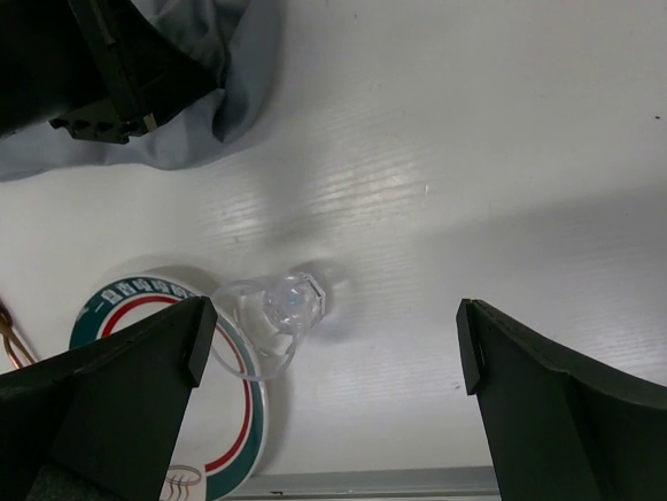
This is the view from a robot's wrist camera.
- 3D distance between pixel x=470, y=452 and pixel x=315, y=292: 0.157 m
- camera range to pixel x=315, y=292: 0.331 m
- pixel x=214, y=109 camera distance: 0.301 m
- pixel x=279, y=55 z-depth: 0.312 m
